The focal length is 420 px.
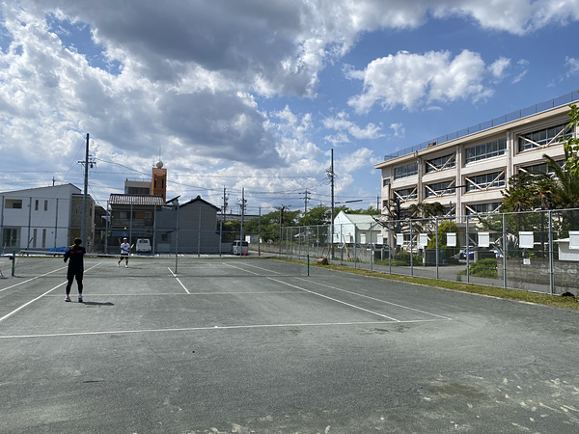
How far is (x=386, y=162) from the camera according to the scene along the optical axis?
196 ft

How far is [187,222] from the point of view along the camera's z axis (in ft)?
178

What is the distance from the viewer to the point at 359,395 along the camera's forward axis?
4973mm

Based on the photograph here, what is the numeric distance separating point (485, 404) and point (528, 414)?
421mm

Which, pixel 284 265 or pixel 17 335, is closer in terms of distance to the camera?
pixel 17 335

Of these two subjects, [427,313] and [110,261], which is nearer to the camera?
[427,313]

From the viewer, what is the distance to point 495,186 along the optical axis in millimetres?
42594

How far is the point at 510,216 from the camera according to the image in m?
17.2

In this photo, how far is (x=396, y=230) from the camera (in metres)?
31.7

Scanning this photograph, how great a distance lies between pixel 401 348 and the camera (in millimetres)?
7285

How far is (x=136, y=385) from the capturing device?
5180 millimetres

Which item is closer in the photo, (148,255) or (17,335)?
(17,335)

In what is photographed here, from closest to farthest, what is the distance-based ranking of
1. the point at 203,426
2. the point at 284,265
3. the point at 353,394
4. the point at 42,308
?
the point at 203,426 < the point at 353,394 < the point at 42,308 < the point at 284,265

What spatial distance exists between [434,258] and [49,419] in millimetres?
21002

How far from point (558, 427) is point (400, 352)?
116 inches

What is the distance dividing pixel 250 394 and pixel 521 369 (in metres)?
4.00

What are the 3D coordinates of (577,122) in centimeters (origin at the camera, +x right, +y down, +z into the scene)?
(563, -186, 828)

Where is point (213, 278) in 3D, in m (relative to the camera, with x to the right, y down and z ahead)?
(-3.66, 2.96, 20.48)

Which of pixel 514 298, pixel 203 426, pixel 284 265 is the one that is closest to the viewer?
pixel 203 426

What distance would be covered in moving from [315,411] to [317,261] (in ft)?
96.9

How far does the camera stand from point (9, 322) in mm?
8859

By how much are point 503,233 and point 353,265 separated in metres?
14.6

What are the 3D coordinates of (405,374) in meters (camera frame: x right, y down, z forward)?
(1.59, 2.16, 5.81)
